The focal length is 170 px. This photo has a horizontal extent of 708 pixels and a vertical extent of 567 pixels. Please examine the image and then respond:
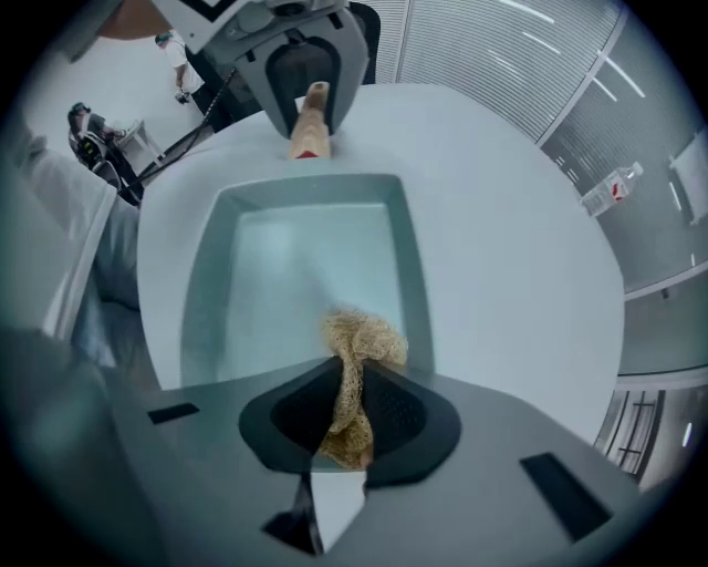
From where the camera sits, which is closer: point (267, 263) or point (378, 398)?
point (378, 398)

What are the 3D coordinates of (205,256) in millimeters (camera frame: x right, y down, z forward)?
(-114, -18, 102)

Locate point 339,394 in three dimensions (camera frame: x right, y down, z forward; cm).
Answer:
(-1.1, 7.6, 9.7)

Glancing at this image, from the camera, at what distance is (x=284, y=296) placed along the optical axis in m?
0.122

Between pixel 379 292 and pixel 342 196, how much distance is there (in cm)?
8.5

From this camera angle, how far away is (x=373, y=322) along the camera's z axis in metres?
0.120

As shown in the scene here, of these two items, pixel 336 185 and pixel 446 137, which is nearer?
pixel 336 185

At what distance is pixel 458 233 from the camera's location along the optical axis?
0.471 feet

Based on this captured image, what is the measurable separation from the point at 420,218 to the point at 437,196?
0.040m

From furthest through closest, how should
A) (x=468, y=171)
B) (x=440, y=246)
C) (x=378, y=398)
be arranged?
(x=468, y=171)
(x=440, y=246)
(x=378, y=398)

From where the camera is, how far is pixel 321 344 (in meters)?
0.123

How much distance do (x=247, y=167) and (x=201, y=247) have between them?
0.135 metres

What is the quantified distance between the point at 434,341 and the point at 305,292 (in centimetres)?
9.3

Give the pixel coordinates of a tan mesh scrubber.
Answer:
(360, 343)

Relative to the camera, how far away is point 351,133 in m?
0.183

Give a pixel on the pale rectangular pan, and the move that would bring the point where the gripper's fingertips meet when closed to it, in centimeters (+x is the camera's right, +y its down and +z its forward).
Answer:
(277, 277), offset (-5.5, -5.5, 1.9)

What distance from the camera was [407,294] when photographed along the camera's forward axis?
11.5cm

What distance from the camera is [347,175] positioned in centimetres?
11.2

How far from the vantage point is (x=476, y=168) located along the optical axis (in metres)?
0.174
